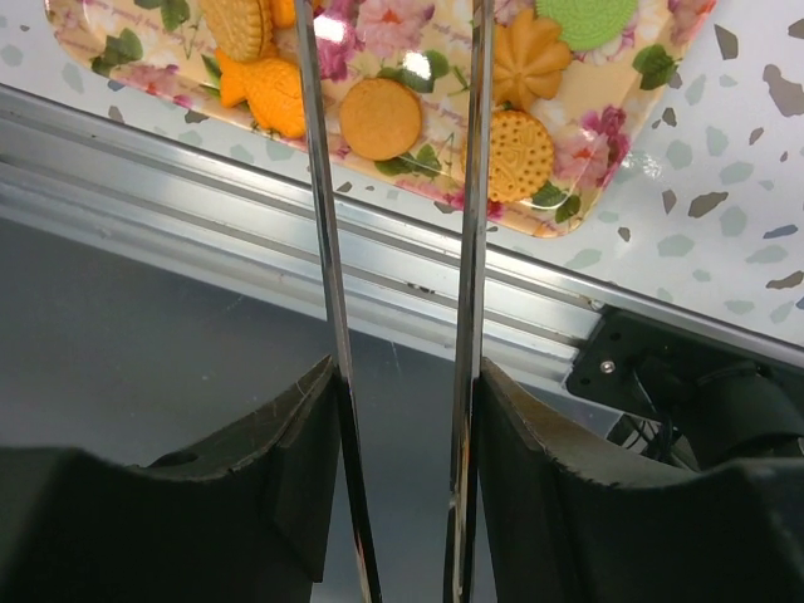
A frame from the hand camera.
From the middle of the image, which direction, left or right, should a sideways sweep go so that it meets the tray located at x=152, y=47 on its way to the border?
Left
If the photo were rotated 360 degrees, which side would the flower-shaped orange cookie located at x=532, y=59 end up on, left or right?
Right
